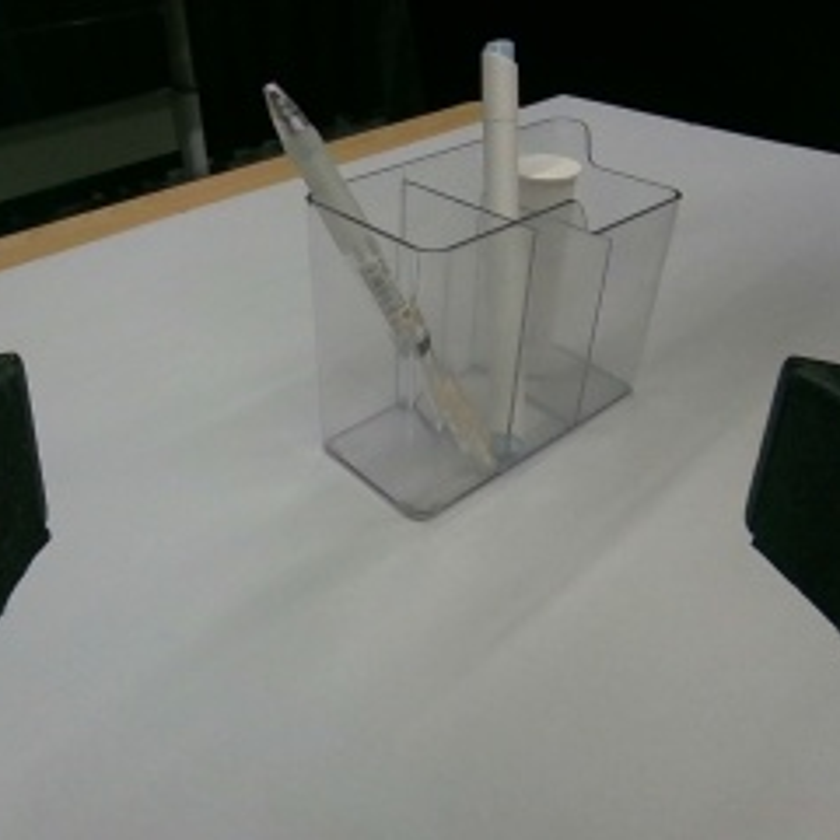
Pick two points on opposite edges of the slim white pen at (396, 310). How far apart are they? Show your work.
Physical size ≈ 14.4 cm
Opposite edges: (268, 85), (486, 468)
Size in pixels = √((486 - 268)² + (468 - 85)²) = 441 px
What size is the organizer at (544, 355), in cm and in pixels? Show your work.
Physical size ≈ 13.3 cm
Opposite edges: (319, 369), (663, 262)
Size in pixels = √((663 - 319)² + (369 - 262)²) = 360 px
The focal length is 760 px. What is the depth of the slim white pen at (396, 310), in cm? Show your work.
Depth = focal length × physical size / size in pixels = 760 × 14.4 / 441 = 24.8 cm
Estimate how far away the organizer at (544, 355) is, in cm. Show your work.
Depth = focal length × physical size / size in pixels = 760 × 13.3 / 360 = 28.1 cm
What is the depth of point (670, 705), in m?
0.20
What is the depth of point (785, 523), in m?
0.09
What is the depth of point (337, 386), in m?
0.27
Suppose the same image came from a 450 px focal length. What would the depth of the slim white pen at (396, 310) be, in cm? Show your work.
Depth = focal length × physical size / size in pixels = 450 × 14.4 / 441 = 14.7 cm
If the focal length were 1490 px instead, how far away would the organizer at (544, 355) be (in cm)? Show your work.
Depth = focal length × physical size / size in pixels = 1490 × 13.3 / 360 = 55.0 cm
